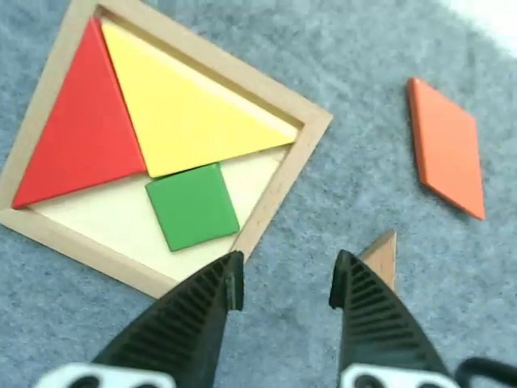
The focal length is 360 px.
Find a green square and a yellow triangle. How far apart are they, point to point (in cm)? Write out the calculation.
Green square: at (191, 201), depth ≈ 17.2 cm
Yellow triangle: at (192, 123), depth ≈ 16.4 cm
Offset in the image plane ≈ 3.5 cm
Depth offset = 17.2 - 16.4 = 0.8 cm
Total distance = √(offset in the image plane² + depth offset²) = √(3.5² + 0.8²) = 3.6 cm
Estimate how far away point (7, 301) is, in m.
0.194
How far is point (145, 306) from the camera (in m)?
0.196
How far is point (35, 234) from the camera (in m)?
0.178
